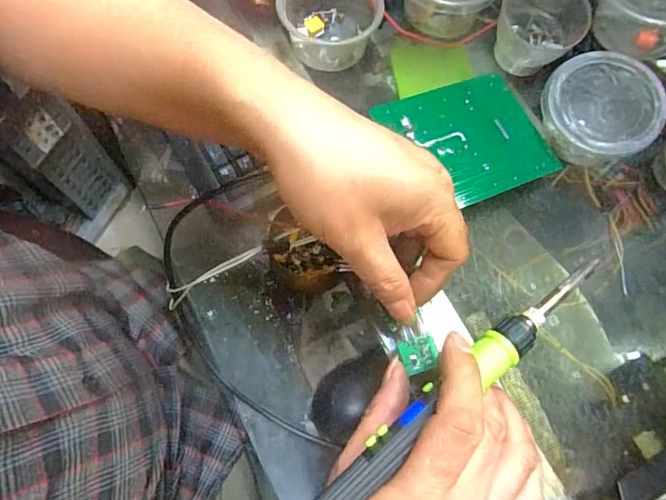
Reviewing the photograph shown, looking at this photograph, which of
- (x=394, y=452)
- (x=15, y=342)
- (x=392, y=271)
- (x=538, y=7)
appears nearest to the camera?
(x=394, y=452)

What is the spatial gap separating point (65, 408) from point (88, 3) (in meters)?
0.231

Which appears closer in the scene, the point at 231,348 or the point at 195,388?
the point at 231,348

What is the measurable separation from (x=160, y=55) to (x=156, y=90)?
0.025m

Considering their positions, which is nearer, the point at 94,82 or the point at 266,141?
the point at 266,141

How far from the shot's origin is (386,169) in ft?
0.793

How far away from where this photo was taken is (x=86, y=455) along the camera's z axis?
0.989ft

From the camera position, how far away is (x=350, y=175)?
239mm

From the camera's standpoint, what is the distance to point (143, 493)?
1.095ft

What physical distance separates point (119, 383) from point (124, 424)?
2.8 cm

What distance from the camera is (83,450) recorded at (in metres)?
0.300

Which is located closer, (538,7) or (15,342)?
(15,342)

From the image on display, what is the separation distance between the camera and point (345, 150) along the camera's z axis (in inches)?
9.53

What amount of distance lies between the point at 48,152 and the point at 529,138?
90.0 cm

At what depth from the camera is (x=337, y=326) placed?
443mm

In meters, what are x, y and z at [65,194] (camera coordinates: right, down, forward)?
(-0.594, -0.123, 1.081)

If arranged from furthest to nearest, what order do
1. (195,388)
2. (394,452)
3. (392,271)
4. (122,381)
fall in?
1. (195,388)
2. (122,381)
3. (392,271)
4. (394,452)

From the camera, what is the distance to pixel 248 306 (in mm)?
447

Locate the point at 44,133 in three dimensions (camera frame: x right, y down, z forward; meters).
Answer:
(-0.530, -0.213, 0.896)

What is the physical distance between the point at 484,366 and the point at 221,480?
0.320 meters

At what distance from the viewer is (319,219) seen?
0.815ft

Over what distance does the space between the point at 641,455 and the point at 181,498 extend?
37.7cm

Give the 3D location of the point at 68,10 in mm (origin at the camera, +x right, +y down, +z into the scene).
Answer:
(-146, -132, 270)
